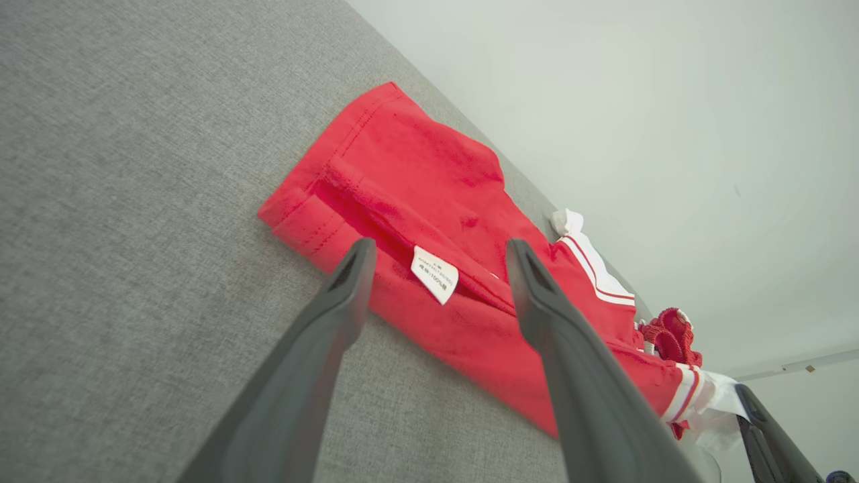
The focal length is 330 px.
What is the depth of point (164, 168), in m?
0.132
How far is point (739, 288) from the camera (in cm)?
76.2
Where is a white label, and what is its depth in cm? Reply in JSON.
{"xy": [433, 270], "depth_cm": 17.1}
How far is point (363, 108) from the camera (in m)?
0.225
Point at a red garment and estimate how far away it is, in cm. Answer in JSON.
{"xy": [394, 182], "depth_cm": 21.6}
